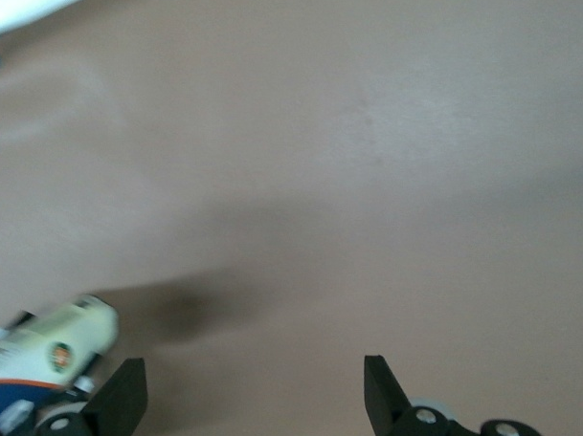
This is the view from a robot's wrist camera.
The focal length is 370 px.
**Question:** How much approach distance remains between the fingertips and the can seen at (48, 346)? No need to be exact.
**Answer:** Approx. 18 cm.

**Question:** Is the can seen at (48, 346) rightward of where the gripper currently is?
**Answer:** No.

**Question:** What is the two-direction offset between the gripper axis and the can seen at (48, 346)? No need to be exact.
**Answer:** 21 cm left, then 7 cm down.

